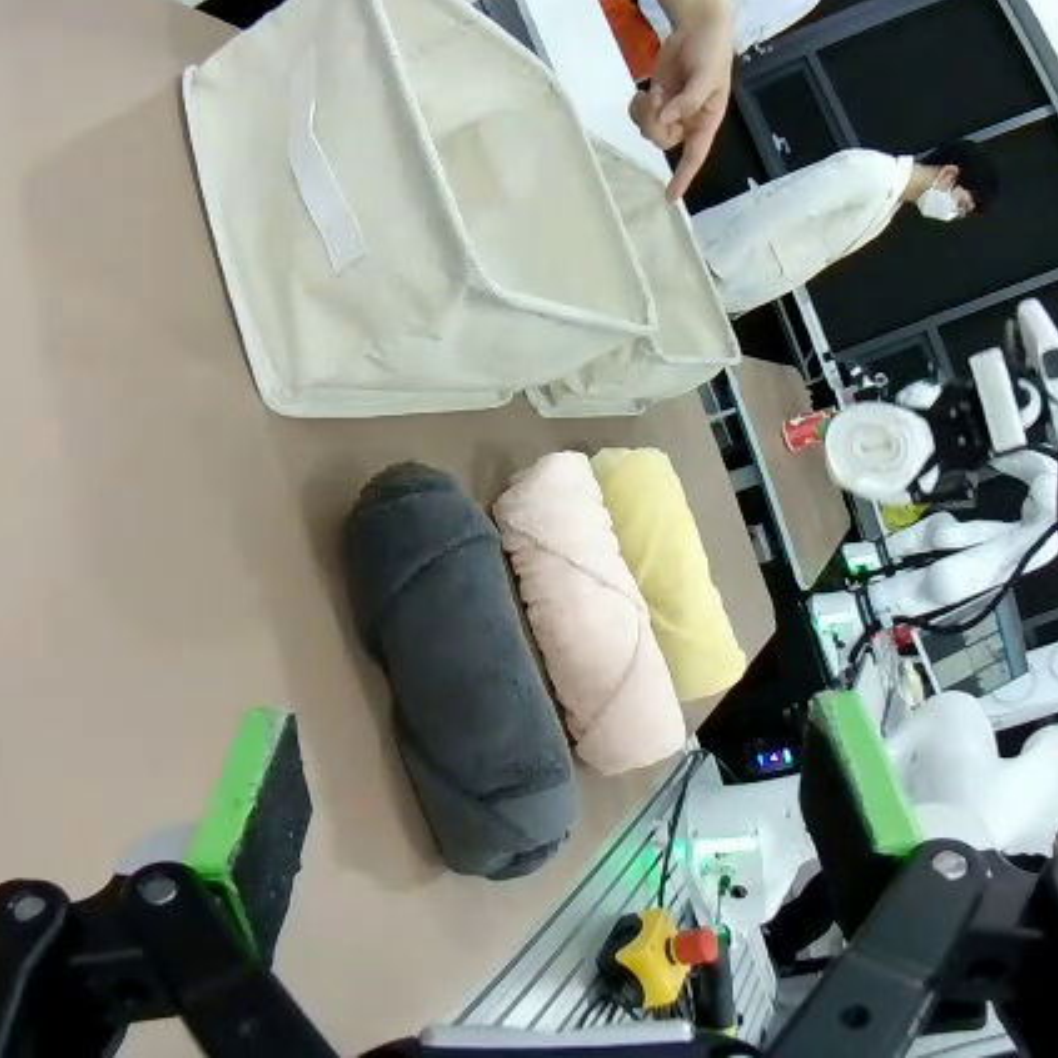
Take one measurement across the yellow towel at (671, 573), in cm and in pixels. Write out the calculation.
Real size ≈ 21.3 cm
Opposite edges: (625, 450), (716, 691)
Size in the image = sqrt((716 - 625)^2 + (691 - 450)^2) = 258 px
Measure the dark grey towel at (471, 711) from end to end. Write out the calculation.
Real size ≈ 21.3 cm
Opposite edges: (390, 468), (525, 871)
Size in the image = sqrt((525 - 390)^2 + (871 - 468)^2) = 425 px
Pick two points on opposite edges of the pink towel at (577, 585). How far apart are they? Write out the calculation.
Real size ≈ 20.8 cm
Opposite edges: (535, 465), (642, 764)
Size in the image = sqrt((642 - 535)^2 + (764 - 465)^2) = 318 px
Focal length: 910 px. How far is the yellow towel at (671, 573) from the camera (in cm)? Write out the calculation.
Depth = focal length * real size / size in the image = 910 * 21.3 / 258 = 75.1 cm
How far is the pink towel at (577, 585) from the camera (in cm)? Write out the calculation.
Depth = focal length * real size / size in the image = 910 * 20.8 / 318 = 59.5 cm
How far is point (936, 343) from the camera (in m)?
4.375
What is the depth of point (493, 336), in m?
0.466
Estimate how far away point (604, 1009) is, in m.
0.772
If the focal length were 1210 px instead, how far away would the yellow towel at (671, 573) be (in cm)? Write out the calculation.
Depth = focal length * real size / size in the image = 1210 * 21.3 / 258 = 99.9 cm
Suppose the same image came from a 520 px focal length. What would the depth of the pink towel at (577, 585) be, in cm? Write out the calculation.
Depth = focal length * real size / size in the image = 520 * 20.8 / 318 = 34.0 cm
